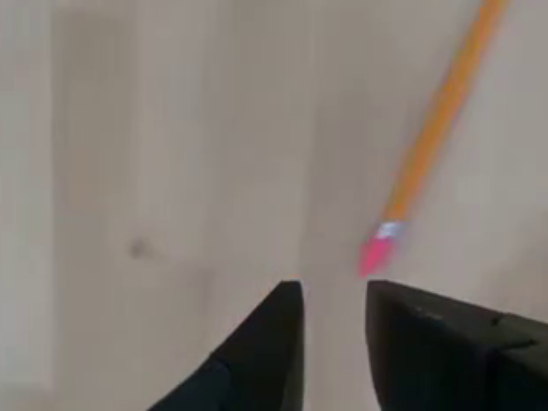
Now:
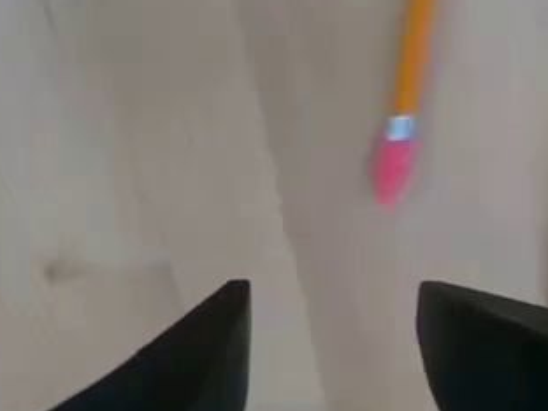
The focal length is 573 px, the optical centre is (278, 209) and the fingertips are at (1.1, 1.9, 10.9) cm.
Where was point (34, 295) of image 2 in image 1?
[118, 260]
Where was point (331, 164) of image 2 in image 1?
[337, 238]
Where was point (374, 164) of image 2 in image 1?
[365, 248]
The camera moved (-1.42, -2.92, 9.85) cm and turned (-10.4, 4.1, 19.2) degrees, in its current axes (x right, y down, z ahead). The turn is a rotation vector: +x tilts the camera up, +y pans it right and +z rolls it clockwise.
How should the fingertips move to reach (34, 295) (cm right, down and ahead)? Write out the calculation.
Match in image 1: (118, 260)
Lens distortion: small
Corrected for the turn = (118, 260) rotated by (10.4, -4.1, -19.2) degrees = (84, 215)
Disparity in y = 215 − 295 = -80 px
Pixels from centre = 215 − 209 = 6 px
Depth = (focal length × move down − pixels from centre × move ahead) ÷ disparity = (573 × (-2.92) − 6 × 9.85) ÷ (-80) = (-1673.16 − 59.1) ÷ (-80) = -1732.26 ÷ (-80) = 21.7 cm
Right of the camera = (x − centre x) × depth ÷ focal length = (34 − 278) × 21.7 ÷ 573 = -9.2 cm
Down from the camera = (y − centre y) × depth ÷ focal length = (295 − 209) × 21.7 ÷ 573 = 3.3 cm
Offset = (right, down, depth) − fingertips = (-9.2, 3.3, 21.7) − (1.1, 1.9, 10.9) = (-10.3, 1.4, 10.8) cm
If I closed now, would that point be between the fingertips? no
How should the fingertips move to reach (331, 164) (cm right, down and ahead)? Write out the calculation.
Match in image 1: (337, 238)
Lens distortion: small
Corrected for the turn = (337, 238) rotated by (10.4, -4.1, -19.2) degrees = (286, 121)
Disparity in x = 286 − 331 = -45 px
Pixels from centre = 286 − 278 = 8 px
Depth = (focal length × move right − pixels from centre × move ahead) ÷ disparity = (573 × (-1.42) − 8 × 9.85) ÷ (-45) = (-813.66 − 78.8) ÷ (-45) = -892.46 ÷ (-45) = 19.8 cm
Right of the camera = (x − centre x) × depth ÷ focal length = (331 − 278) × 19.8 ÷ 573 = 1.8 cm
Down from the camera = (y − centre y) × depth ÷ focal length = (164 − 209) × 19.8 ÷ 573 = -1.6 cm
Offset = (right, down, depth) − fingertips = (1.8, -1.6, 19.8) − (1.1, 1.9, 10.9) = (0.7, -3.5, 8.9) cm
If I closed now, would that point be between the fingertips? no
